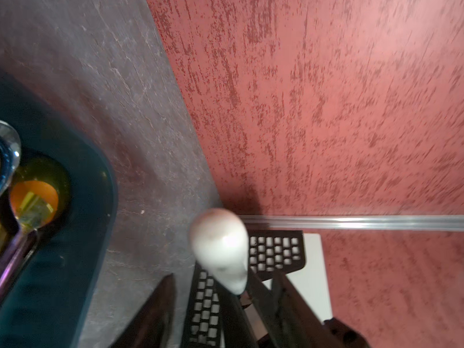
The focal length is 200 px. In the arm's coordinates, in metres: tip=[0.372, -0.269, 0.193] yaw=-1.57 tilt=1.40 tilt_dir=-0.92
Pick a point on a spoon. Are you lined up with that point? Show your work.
Spoon: pixel (40, 191)
Spot straight below the gripper: (4, 266)
Offset right in the image ≈ 0.015 m
Offset up in the image ≈ 0.046 m
Image right, in the arm's axes = (cos(yaw), sin(yaw)) = (cos(-1.57), sin(-1.57)) = (0.001, -1.000)
Image up, in the arm's axes = (-sin(yaw), cos(yaw)) = (1.000, 0.001)
Move = offset right · image right + offset up · image up = 0.015 · (0.001, -1.000) + 0.046 · (1.000, 0.001) = (0.046, -0.015) m
Target = tip + move = (0.372, -0.269) + (0.046, -0.015) = (0.418, -0.284) m
Length of the move = √(0.046² + (-0.015)²) = 0.048 m
Lined up (within 0.02 m)? 0.048 ≥ 0.02, so no
